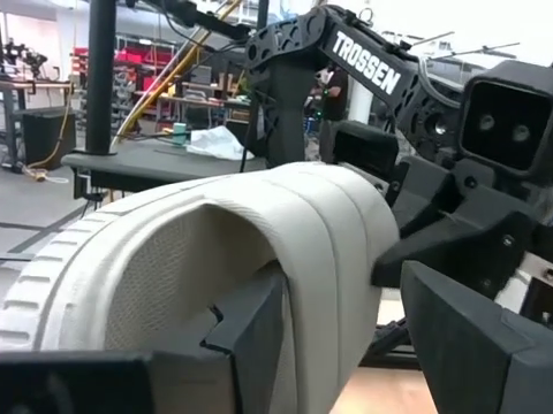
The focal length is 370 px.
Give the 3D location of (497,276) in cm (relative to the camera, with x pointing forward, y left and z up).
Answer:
(15.6, -9.8, -3.1)

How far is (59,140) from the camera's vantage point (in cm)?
395.2

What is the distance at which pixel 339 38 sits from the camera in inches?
14.30

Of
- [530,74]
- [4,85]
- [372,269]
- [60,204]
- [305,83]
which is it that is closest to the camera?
[372,269]

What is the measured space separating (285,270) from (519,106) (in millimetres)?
156

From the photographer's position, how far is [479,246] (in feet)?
0.51

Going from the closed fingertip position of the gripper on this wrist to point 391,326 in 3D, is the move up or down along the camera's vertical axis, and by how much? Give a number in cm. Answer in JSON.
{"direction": "down", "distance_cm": 14.4}

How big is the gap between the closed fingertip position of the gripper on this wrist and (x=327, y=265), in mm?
7

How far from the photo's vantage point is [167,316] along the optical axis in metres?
0.10

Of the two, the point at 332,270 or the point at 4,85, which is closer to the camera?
the point at 332,270

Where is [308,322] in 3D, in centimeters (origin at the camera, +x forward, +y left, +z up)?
(10.2, -0.9, -3.2)

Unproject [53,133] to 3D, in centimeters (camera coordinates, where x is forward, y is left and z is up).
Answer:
(393.5, 221.5, 73.2)

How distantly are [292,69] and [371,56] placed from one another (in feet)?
0.38

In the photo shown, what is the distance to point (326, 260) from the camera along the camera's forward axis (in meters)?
0.11

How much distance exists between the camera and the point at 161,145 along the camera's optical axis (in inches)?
40.01

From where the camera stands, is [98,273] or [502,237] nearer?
[98,273]

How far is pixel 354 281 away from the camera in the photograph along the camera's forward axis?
0.13 meters

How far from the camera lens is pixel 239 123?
103.7cm

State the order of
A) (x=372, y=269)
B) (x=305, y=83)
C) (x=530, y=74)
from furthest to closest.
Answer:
(x=305, y=83) > (x=530, y=74) > (x=372, y=269)

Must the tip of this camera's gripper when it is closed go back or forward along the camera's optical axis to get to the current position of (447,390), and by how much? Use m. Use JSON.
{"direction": "back", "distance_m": 0.034}

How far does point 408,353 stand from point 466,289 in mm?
486

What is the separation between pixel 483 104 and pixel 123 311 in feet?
0.63

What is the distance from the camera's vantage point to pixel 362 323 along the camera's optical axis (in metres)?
0.14

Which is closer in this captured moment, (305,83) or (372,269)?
(372,269)

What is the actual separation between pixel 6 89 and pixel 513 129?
187.33 inches

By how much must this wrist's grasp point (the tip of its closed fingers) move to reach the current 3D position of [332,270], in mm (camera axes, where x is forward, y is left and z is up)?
(6, 3, 0)

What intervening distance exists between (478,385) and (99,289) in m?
0.08
